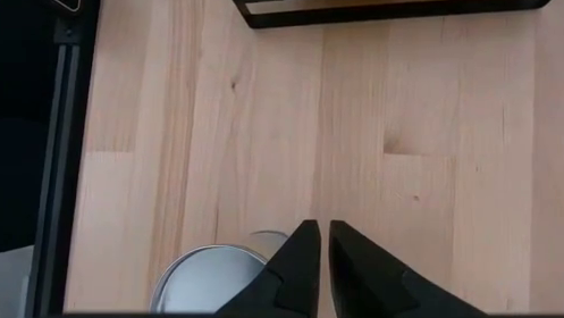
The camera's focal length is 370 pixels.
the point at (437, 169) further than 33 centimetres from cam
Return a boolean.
False

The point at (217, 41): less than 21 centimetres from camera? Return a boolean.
False

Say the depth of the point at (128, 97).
Approximately 29.5 centimetres.

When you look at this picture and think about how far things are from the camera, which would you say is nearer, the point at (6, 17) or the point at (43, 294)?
The point at (43, 294).

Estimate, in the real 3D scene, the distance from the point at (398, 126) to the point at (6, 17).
Approximately 35.4 centimetres.

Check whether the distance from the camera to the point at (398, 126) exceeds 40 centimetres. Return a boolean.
False

